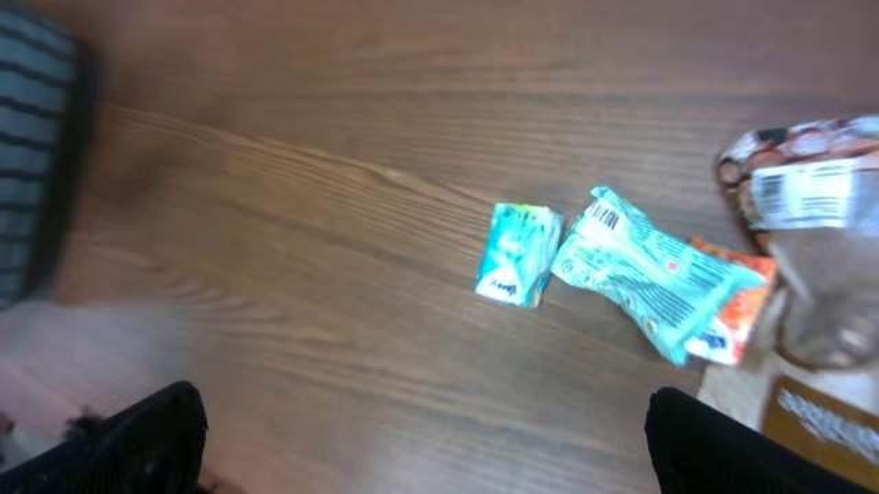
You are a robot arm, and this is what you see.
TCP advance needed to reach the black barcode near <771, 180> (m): 0.195
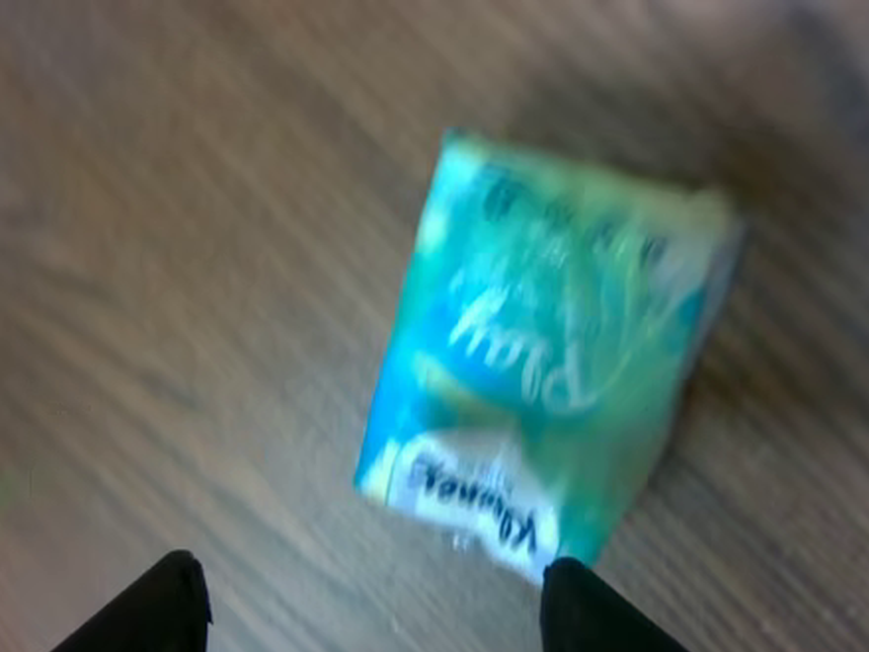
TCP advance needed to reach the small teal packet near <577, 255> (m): 0.026
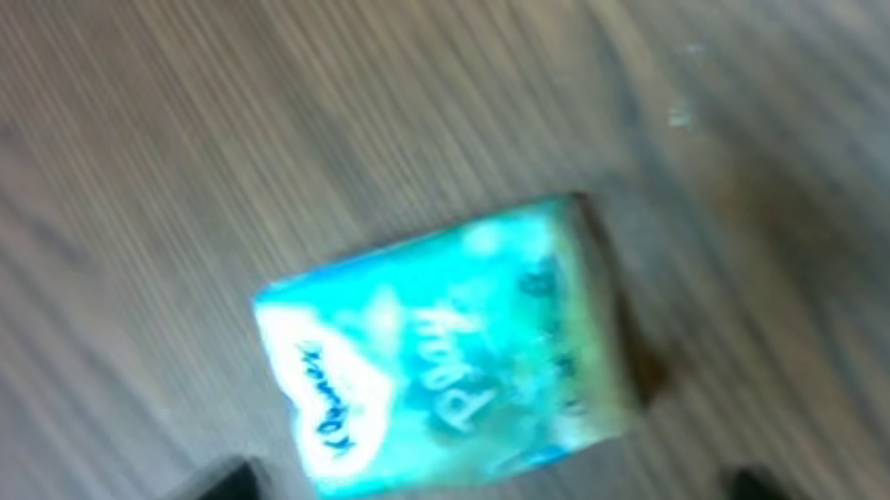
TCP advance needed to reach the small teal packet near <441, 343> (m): 0.046
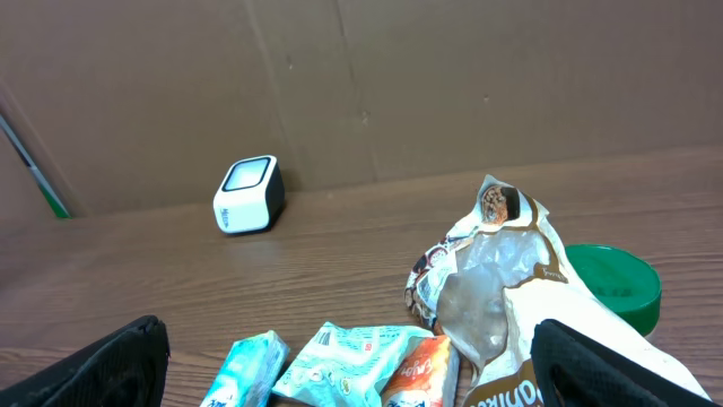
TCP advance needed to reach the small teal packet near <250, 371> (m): 0.132
